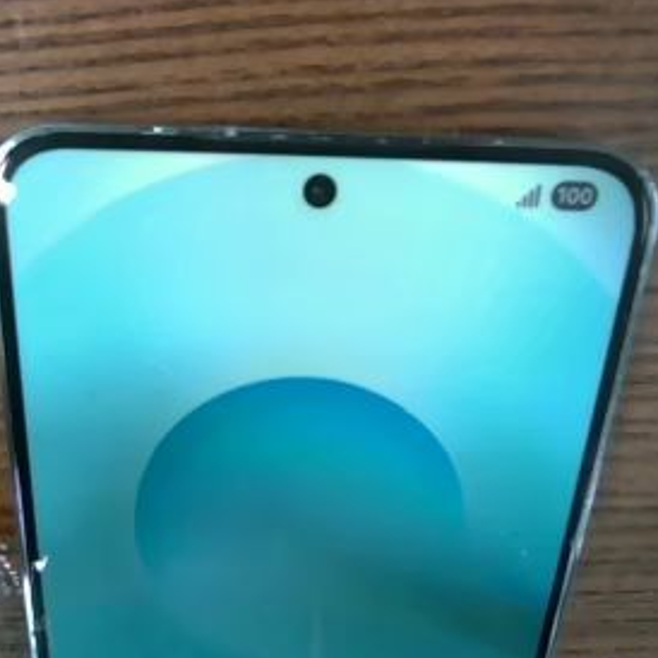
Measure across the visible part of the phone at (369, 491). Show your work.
Real size ≈ 7.1 cm
Edge pixels: (18, 491), (591, 491)
Size in pixels = 591 − 18 = 573 px
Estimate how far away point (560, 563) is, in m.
0.101
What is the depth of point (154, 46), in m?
0.084
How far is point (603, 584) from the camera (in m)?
0.112
